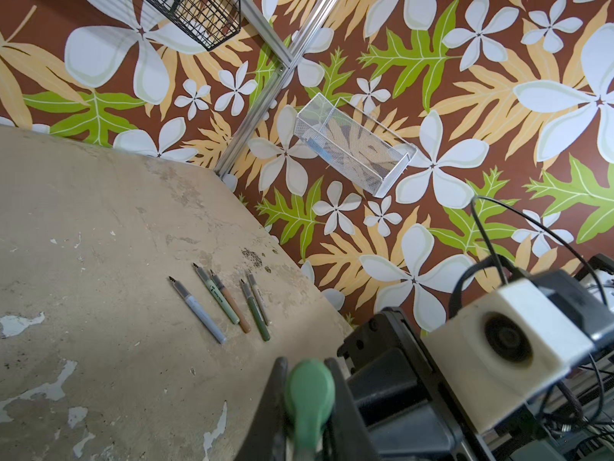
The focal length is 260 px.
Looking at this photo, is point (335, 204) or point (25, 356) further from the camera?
point (335, 204)

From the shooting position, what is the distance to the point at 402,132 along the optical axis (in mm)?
666

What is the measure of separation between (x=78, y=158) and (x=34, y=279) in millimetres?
266

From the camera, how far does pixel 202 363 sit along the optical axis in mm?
328

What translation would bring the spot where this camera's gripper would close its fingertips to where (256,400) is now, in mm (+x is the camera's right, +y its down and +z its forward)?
(-66, 160, 249)

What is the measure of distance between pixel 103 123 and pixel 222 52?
0.300 meters

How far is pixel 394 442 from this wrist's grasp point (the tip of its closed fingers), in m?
0.066

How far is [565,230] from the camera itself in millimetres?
555

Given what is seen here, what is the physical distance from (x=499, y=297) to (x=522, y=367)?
0.026m

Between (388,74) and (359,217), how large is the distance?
35.6 centimetres

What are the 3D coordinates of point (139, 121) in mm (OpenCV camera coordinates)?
(-376, -229, 573)

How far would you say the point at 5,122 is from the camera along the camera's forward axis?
413 millimetres

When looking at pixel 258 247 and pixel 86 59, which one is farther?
pixel 258 247

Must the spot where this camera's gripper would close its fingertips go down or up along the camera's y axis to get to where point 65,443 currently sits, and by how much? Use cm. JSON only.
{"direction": "down", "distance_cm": 10.8}

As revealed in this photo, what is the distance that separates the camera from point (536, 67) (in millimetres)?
557

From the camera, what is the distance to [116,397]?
246mm

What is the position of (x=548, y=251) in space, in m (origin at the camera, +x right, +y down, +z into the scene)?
(0.528, 0.042, 0.568)

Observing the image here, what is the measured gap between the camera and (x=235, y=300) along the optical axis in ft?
1.487

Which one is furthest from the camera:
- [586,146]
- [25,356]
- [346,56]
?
[346,56]

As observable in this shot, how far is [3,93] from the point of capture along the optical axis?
390 mm

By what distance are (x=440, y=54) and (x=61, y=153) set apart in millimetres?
809

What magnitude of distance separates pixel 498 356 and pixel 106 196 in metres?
0.528

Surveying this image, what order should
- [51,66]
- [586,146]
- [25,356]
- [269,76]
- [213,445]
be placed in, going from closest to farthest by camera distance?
[25,356] < [213,445] < [51,66] < [586,146] < [269,76]

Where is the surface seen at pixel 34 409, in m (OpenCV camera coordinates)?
(-0.218, 0.134, 0.206)

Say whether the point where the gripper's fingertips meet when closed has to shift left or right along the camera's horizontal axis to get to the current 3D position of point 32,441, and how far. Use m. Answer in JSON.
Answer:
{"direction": "left", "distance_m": 0.206}

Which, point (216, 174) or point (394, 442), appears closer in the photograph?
point (394, 442)

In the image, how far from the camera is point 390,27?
66.6 centimetres
